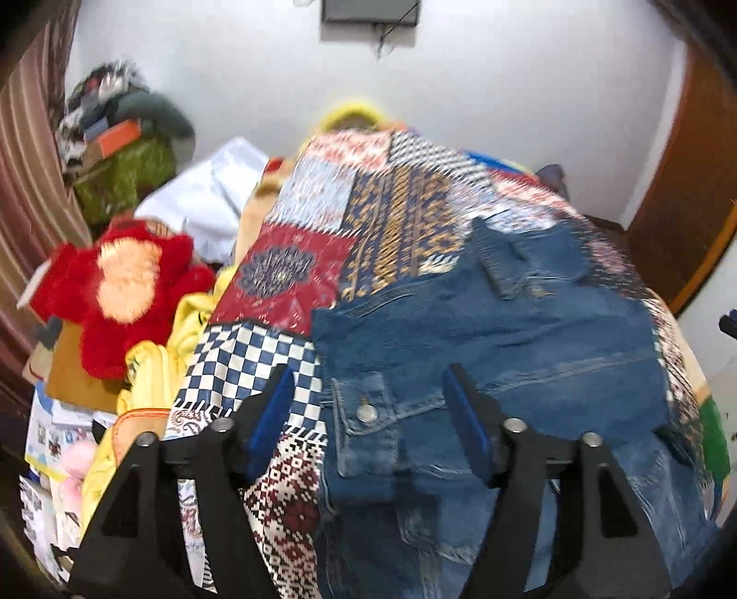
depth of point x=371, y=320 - 295 millimeters
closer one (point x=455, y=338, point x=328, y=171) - point x=455, y=338
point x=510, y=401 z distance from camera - 235 millimeters
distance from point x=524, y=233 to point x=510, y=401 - 218 millimeters
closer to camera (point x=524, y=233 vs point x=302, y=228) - point x=524, y=233
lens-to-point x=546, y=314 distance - 266 millimeters
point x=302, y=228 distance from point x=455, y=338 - 286 millimeters
